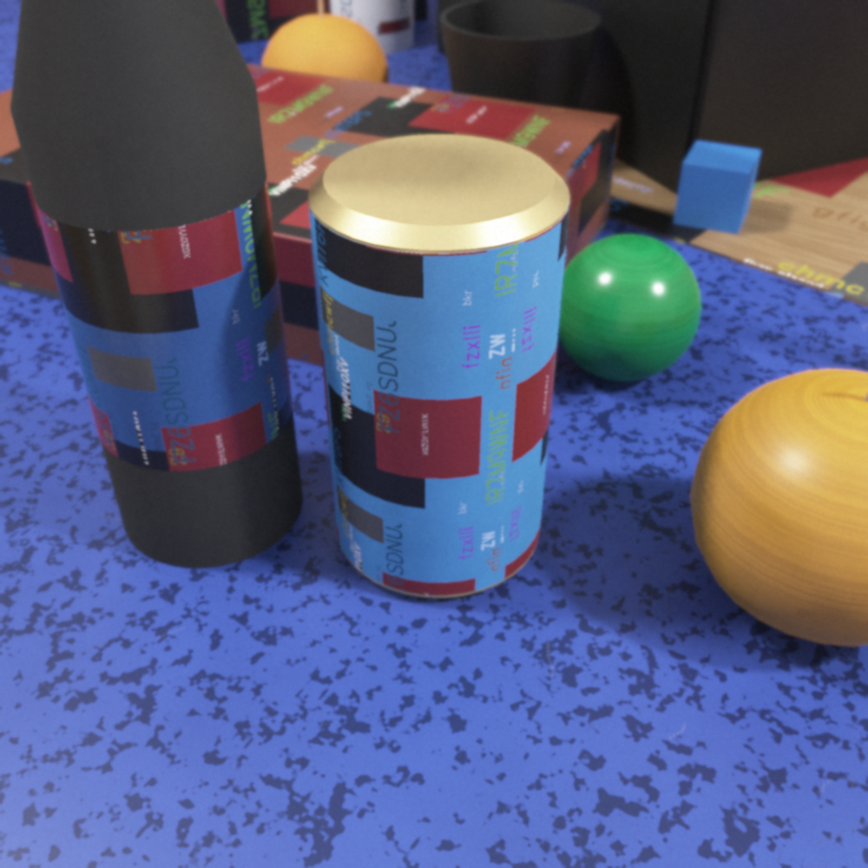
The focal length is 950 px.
1. Roughly how far is the can near x=438, y=354 from the block near x=716, y=187 in the actual scene, in cm? Tell me briefly.
approx 29.7 centimeters
2. Roughly how far is the surface at x=292, y=432 from the surface at x=479, y=29 in the actual scene, in cm? Tell me briefly.
approx 35.6 centimeters
3. Roughly how far is the ball near x=627, y=307 from the cup near x=520, y=59 in the actual scene, in cm? Tell me briefly.
approx 21.5 centimeters
4. Roughly how far is the surface at x=305, y=504 from the surface at x=310, y=594 in the actual scene, in cm? Tell me briefly.
approx 4.1 centimeters
